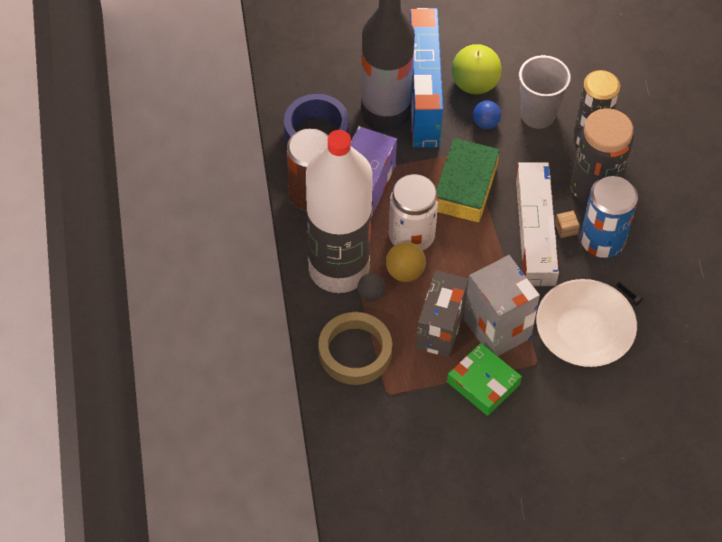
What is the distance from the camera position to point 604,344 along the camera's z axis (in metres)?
2.328

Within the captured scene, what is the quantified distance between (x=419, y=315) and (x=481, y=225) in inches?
7.07

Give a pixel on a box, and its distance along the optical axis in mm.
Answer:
(441,313), 2264 mm

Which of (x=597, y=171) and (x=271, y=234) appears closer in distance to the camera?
(x=597, y=171)

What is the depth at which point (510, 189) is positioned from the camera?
2468mm

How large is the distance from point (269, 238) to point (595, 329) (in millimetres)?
969

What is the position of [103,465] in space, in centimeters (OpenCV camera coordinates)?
(-32.1, 24.3, 207.0)

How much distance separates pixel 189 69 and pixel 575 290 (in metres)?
1.275

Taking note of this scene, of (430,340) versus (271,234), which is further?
(271,234)

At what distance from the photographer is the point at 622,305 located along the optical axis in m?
2.343

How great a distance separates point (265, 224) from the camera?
317.1cm

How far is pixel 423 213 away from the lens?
232.1 centimetres

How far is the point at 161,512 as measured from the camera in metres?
2.861

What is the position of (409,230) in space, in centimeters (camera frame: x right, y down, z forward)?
(6.8, -5.7, 235.0)

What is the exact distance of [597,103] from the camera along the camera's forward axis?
2.404 meters

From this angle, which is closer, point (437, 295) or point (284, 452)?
point (437, 295)

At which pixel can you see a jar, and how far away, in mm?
(601,150), 2335 mm

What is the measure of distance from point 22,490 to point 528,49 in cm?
115.2

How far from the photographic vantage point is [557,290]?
2351 millimetres
